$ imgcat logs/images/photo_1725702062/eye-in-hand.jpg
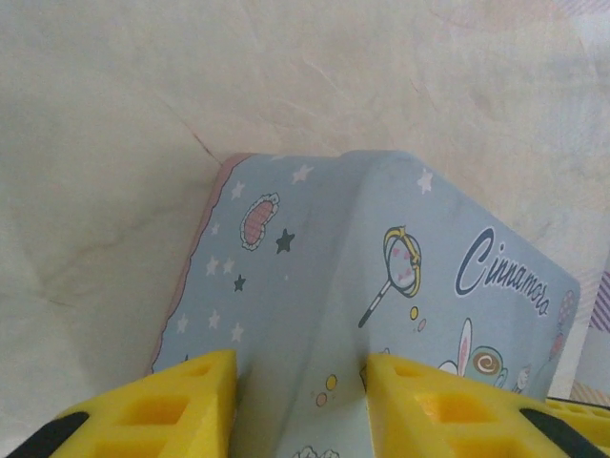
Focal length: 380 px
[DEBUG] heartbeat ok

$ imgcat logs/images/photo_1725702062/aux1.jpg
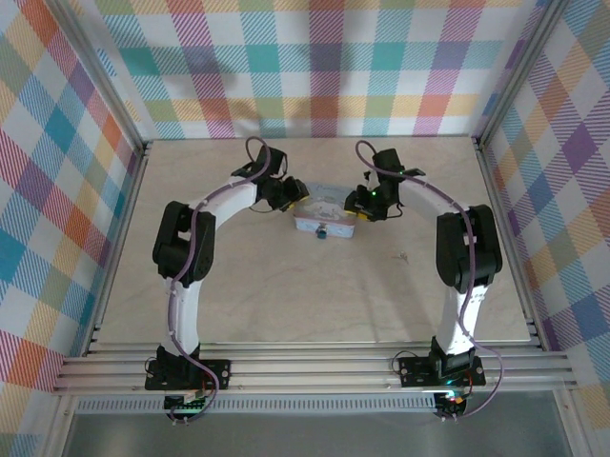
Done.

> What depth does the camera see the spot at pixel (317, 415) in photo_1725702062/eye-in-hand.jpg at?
Close to 8.5 cm.
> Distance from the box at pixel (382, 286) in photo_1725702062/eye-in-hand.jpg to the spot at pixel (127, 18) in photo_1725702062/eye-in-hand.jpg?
Best guess: 10.7 cm.
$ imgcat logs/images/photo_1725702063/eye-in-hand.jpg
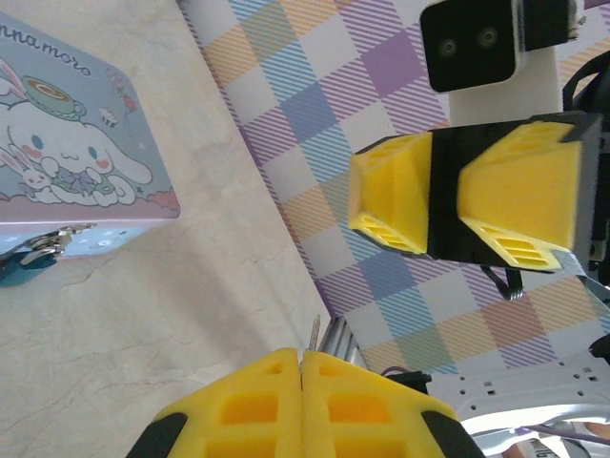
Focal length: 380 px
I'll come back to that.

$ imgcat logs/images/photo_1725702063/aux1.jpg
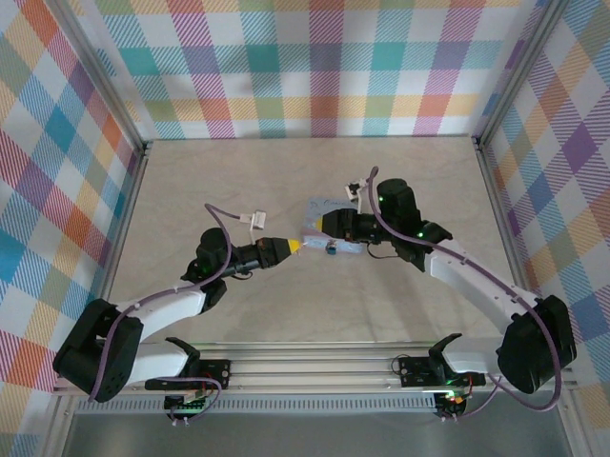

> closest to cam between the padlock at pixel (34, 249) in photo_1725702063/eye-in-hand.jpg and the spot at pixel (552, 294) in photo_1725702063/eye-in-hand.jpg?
It's the padlock at pixel (34, 249) in photo_1725702063/eye-in-hand.jpg.
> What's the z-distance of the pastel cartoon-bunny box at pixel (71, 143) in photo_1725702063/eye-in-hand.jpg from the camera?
It's roughly 21.5 cm from the lens.
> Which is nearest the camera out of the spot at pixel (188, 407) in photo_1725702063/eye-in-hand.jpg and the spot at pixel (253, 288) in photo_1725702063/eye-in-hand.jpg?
The spot at pixel (188, 407) in photo_1725702063/eye-in-hand.jpg sits closer.
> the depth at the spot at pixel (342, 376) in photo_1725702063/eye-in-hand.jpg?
The depth is 7.7 cm.
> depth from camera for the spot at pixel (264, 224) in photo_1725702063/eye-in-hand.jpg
Estimated at 61.1 cm.
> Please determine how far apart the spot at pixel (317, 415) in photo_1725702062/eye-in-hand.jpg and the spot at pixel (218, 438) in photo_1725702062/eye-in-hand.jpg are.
2.3 cm or so.
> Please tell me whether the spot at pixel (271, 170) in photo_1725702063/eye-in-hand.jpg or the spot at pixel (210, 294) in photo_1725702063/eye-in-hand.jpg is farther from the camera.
The spot at pixel (271, 170) in photo_1725702063/eye-in-hand.jpg is more distant.
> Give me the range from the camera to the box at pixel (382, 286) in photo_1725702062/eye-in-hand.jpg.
The box at pixel (382, 286) in photo_1725702062/eye-in-hand.jpg sits about 9.3 cm away.
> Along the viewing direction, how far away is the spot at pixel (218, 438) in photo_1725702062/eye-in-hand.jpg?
Somewhere near 7.6 cm.
